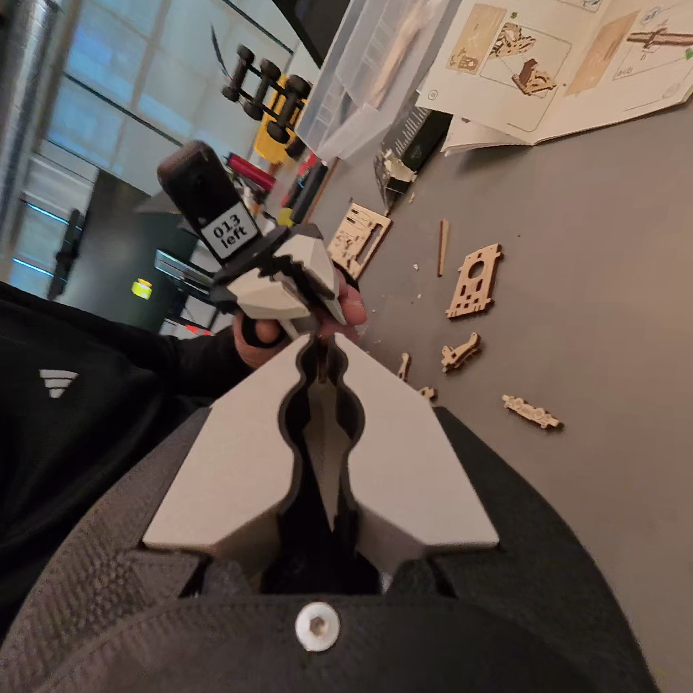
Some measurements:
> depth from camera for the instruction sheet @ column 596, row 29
About 0.256 m.
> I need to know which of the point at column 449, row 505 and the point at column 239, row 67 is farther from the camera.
The point at column 239, row 67.
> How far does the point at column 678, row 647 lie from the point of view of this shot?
About 0.108 m.
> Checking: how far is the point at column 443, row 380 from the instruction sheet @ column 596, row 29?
About 0.237 m.
